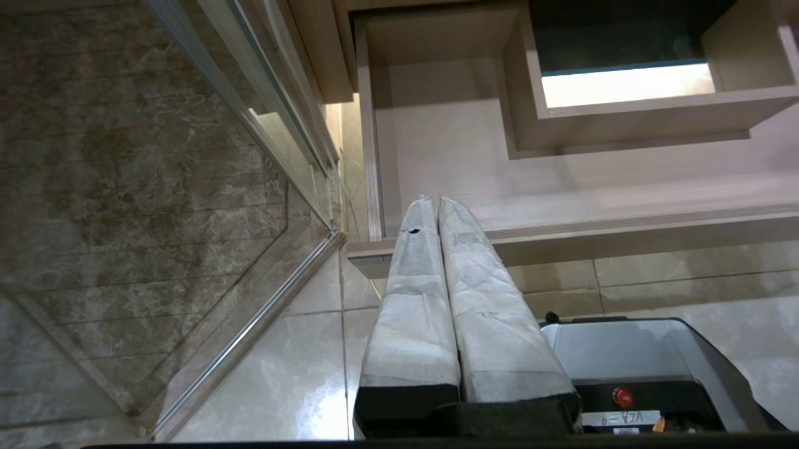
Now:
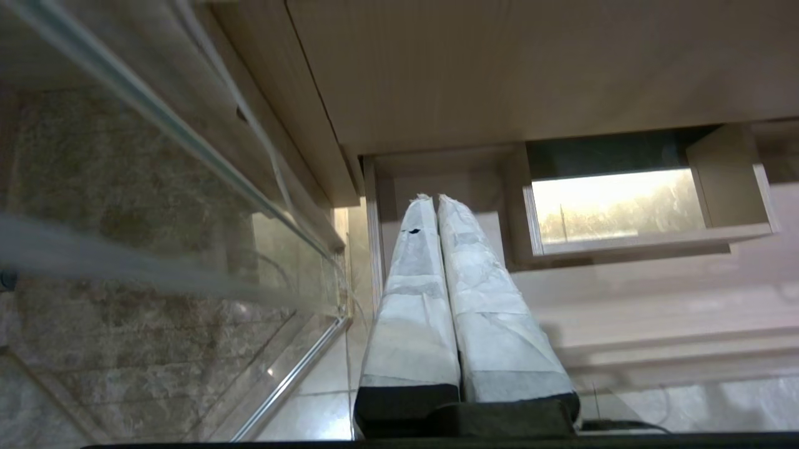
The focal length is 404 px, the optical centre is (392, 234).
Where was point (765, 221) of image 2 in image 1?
[790, 82]
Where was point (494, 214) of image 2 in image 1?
[496, 101]
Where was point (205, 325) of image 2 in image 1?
[190, 243]
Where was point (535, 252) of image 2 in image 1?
[541, 115]
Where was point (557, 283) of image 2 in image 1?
[564, 170]
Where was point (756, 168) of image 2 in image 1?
[783, 31]
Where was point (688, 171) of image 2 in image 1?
[703, 64]
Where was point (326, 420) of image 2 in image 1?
[317, 341]
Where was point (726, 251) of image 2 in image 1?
[746, 136]
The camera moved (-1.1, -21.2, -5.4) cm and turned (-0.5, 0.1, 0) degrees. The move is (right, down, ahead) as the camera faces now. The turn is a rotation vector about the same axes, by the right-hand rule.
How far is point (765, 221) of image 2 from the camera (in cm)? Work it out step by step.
Match in image 1: (790, 82)
Lens distortion: too large to triangulate
Estimated depth: about 65.2 cm
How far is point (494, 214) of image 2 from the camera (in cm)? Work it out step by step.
Match in image 1: (496, 101)
Lens distortion: small
Without the rotation = (496, 101) rotated by (0.5, -0.1, 0) degrees = (496, 97)
Disparity in y = 97 - 214 = -117 px
Pixels from centre = 97 - 234 = -137 px
Depth = (focal length * move down - pixels from centre * move ahead) / disparity = (404 * (-21.2) - (-137) * (-5.4)) / (-117) = (-8564.8 - 739.8) / (-117) = -9304.6 / (-117) = 79.5 cm
